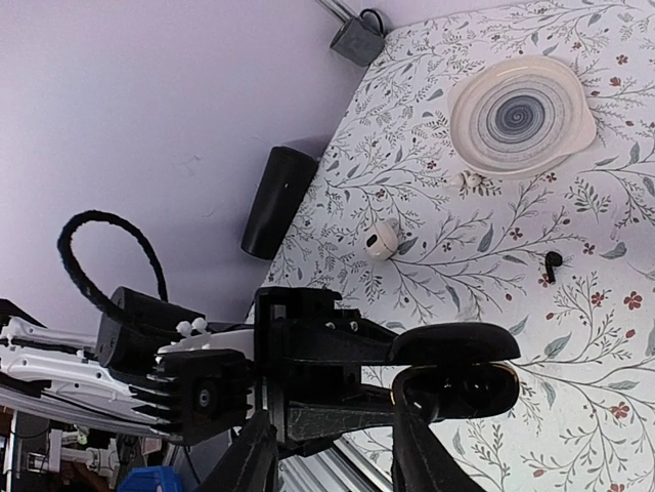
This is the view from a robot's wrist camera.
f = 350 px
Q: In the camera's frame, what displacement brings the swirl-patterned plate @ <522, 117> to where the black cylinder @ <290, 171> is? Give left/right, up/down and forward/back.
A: 305 millimetres left, 21 millimetres down, 269 millimetres forward
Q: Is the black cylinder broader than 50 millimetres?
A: Yes
